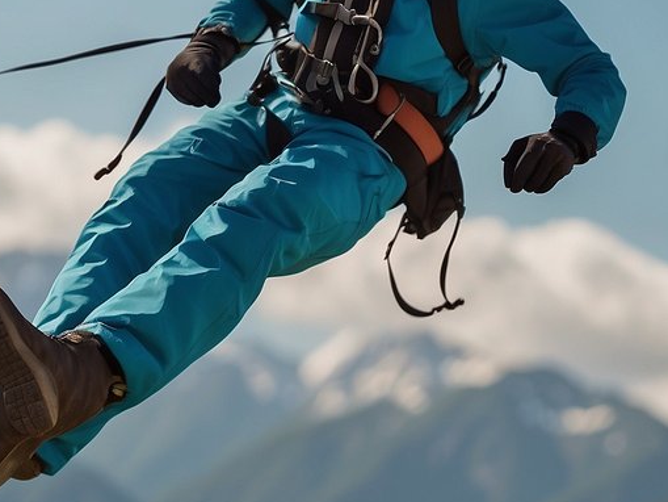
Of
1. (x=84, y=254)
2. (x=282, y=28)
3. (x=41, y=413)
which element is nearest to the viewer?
(x=41, y=413)

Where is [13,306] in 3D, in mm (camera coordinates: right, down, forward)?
(-1130, 199, 6055)

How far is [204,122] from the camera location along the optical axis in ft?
26.8

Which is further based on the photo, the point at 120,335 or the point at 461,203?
the point at 461,203

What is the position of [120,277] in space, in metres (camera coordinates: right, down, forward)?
(-0.92, 0.12, 7.41)

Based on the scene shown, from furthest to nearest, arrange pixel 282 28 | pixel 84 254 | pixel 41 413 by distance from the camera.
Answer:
pixel 282 28
pixel 84 254
pixel 41 413

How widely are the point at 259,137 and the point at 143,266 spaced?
3.10 ft

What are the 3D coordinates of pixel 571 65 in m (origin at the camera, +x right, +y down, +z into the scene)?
(1.07, -0.84, 7.95)

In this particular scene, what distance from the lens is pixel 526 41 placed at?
7.98 meters

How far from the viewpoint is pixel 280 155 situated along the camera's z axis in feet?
25.2

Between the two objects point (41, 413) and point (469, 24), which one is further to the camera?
point (469, 24)

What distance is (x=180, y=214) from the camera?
306 inches

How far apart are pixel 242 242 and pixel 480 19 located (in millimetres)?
1758

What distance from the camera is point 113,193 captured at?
7773 millimetres

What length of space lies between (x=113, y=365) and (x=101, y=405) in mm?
170

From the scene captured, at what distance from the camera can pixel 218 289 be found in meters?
6.90

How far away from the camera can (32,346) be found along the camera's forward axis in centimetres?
606

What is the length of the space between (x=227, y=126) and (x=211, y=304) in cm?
148

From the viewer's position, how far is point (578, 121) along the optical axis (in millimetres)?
7691

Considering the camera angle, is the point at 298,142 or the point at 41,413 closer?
the point at 41,413

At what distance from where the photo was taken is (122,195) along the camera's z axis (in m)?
7.70

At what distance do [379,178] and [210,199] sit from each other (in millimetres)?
786

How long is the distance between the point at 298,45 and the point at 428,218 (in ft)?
3.40
